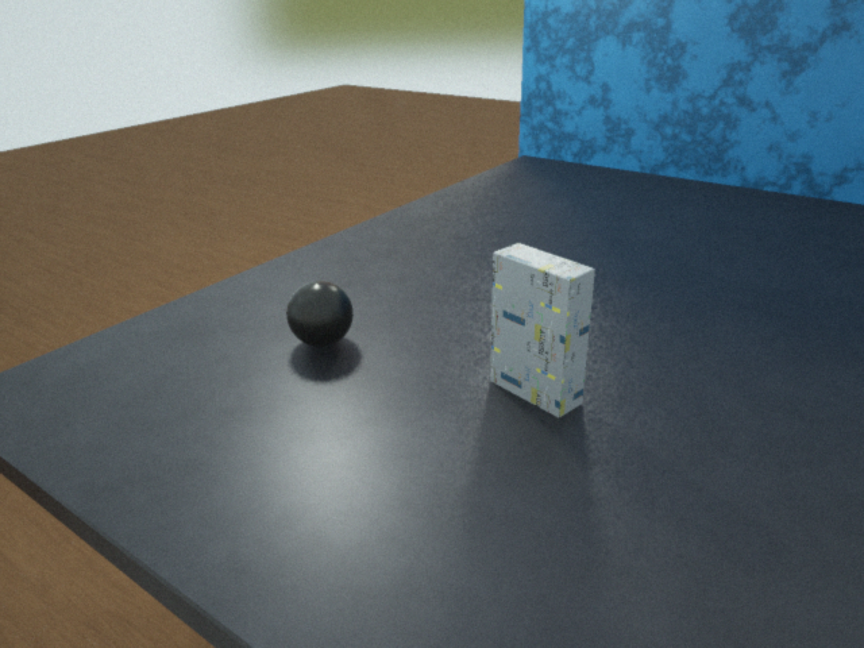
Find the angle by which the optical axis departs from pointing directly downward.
62°
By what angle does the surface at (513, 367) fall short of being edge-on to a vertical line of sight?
0°
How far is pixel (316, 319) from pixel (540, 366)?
0.223 metres
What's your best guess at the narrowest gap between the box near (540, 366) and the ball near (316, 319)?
0.152 metres
